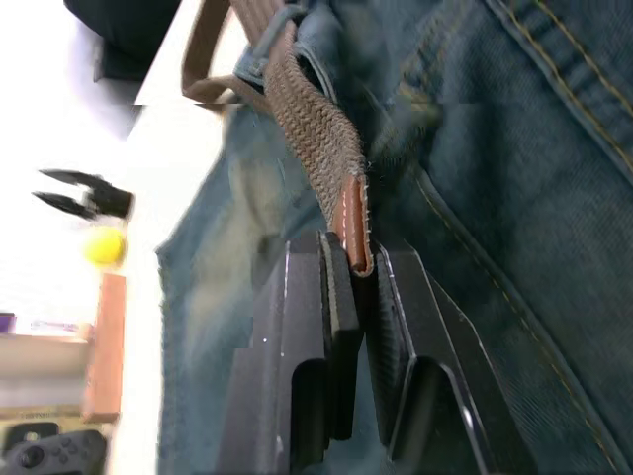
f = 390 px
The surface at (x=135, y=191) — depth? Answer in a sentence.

The range from the camera to the surface at (x=135, y=191) is 67.3 cm.

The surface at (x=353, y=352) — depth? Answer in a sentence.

The range from the camera to the surface at (x=353, y=352) is 6.5 cm.

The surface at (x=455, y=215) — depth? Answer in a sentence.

The range from the camera to the surface at (x=455, y=215) is 11.8 cm.

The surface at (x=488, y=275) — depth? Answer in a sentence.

The range from the camera to the surface at (x=488, y=275) is 11.2 cm.

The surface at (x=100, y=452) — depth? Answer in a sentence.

The range from the camera to the surface at (x=100, y=452) is 43.3 cm.

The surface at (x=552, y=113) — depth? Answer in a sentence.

The range from the camera to the surface at (x=552, y=113) is 10.2 cm.

